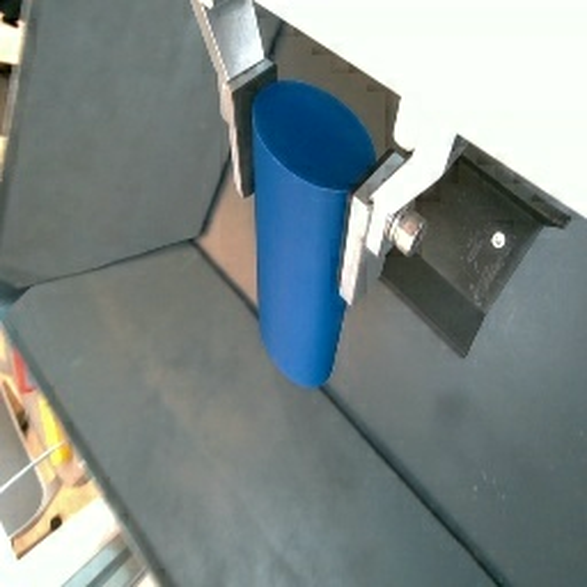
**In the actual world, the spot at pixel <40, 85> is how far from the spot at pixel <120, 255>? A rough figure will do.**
Approx. 6 inches.

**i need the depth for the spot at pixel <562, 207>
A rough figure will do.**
Approx. 11 inches.

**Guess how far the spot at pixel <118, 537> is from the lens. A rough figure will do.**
Approx. 15 inches.

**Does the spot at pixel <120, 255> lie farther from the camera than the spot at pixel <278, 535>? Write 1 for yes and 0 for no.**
1

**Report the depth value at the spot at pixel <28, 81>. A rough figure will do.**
Approx. 14 inches.

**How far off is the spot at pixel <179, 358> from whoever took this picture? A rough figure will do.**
Approx. 16 inches.

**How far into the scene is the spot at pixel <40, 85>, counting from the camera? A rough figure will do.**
Approx. 14 inches.

